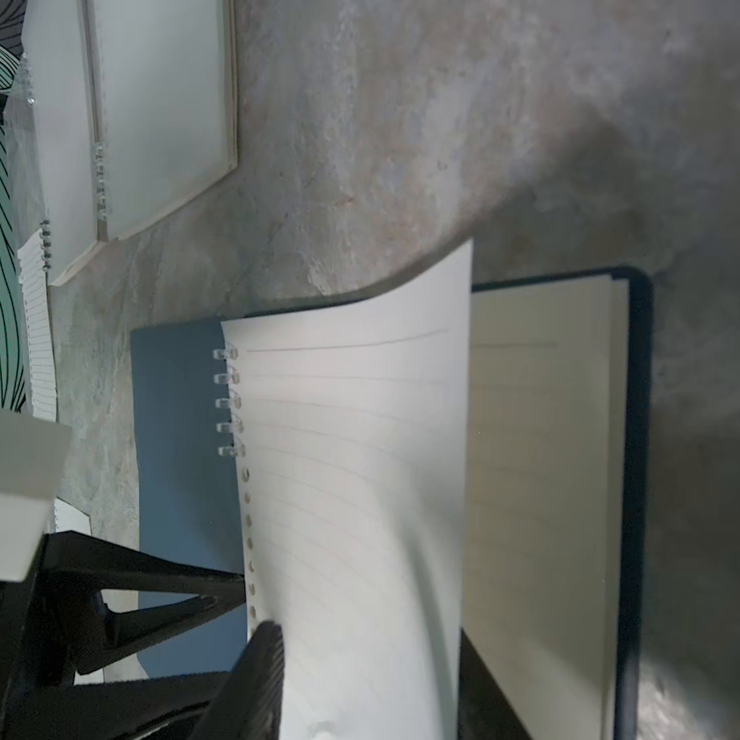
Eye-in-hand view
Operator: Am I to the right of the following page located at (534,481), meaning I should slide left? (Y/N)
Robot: N.
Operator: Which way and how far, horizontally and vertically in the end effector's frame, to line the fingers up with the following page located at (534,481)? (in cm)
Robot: right: 5, up: 2
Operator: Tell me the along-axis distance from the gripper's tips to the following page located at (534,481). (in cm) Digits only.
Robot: 3
